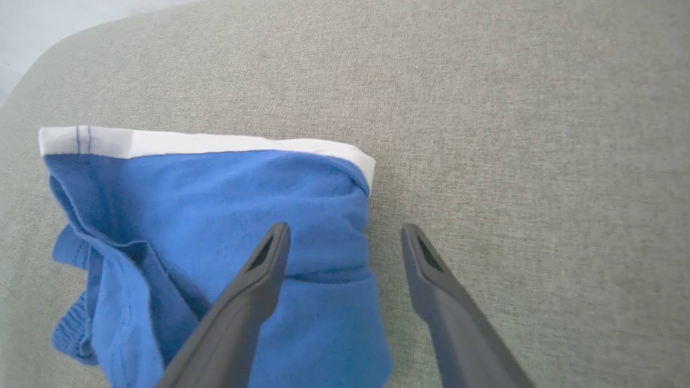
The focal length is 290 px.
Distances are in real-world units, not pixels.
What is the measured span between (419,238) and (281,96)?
167mm

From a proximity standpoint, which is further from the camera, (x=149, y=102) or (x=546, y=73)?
(x=149, y=102)

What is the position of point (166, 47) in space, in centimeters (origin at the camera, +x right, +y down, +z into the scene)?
(-19.2, -15.8, 31.1)

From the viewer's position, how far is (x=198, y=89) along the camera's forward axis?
25.3cm

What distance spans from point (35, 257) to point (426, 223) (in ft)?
1.018

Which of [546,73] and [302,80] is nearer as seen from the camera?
[546,73]

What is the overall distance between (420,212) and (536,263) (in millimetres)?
58

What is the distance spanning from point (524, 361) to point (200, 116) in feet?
0.854

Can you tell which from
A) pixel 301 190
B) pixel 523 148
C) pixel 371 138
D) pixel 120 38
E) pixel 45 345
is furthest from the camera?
pixel 120 38

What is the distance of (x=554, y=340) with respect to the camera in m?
0.123

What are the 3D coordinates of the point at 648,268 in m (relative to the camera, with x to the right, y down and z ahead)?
(0.131, 0.032, 0.121)

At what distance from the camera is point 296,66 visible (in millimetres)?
231

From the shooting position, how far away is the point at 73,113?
30.3 cm

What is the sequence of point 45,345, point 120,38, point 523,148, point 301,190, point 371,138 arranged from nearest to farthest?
point 301,190 → point 523,148 → point 371,138 → point 45,345 → point 120,38

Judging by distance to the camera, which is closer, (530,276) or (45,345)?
(530,276)

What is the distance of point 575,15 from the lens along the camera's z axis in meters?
0.184

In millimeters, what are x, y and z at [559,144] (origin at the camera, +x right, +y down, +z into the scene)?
(111, -26, 150)

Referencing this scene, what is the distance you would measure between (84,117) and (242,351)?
0.348 metres

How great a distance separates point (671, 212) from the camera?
126mm

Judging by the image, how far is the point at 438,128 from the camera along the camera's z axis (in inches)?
6.79

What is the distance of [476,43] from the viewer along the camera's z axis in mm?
193

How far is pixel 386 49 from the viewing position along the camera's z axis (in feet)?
0.697

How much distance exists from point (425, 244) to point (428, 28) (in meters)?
0.184
